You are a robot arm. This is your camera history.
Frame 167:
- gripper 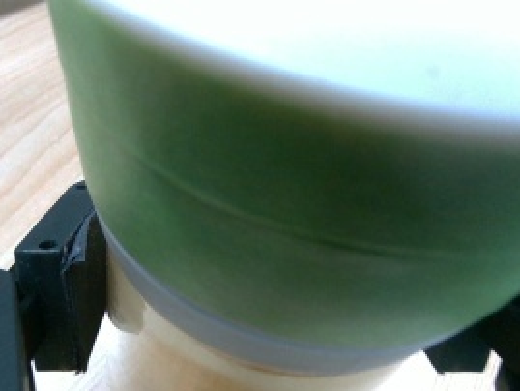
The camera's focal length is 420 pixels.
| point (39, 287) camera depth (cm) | 7 |
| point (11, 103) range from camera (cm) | 21 |
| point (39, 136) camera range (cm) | 20 |
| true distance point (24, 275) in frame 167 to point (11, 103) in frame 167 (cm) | 18 |
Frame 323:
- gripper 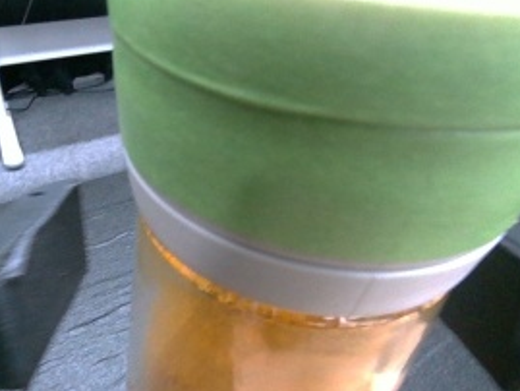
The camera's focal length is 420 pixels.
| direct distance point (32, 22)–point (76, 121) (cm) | 45 |
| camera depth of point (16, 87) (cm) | 193 |
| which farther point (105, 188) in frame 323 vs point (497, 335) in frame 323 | point (105, 188) in frame 323 |
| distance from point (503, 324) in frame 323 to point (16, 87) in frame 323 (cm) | 229 |
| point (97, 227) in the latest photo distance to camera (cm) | 43 |
